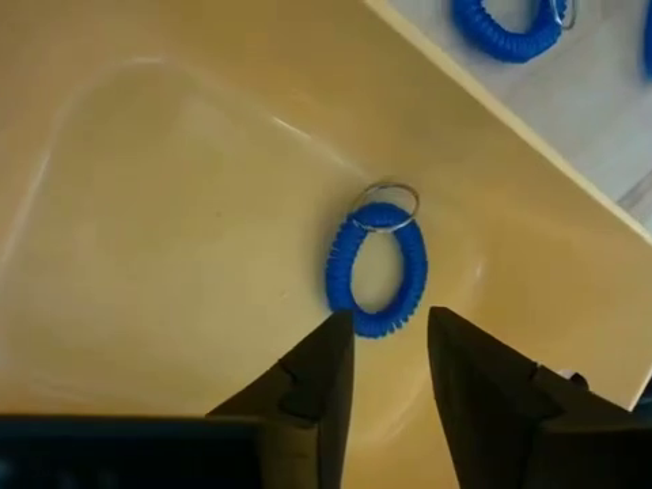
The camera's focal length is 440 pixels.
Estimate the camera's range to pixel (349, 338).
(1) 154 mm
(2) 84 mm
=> 2
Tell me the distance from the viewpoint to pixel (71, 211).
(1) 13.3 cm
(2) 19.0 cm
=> 1
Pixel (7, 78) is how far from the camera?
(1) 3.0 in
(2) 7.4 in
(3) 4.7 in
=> 3
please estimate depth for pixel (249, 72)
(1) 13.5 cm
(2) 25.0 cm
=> 1
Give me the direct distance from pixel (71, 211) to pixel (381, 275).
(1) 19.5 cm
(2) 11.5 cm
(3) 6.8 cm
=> 2
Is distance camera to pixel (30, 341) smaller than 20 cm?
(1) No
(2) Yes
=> 2
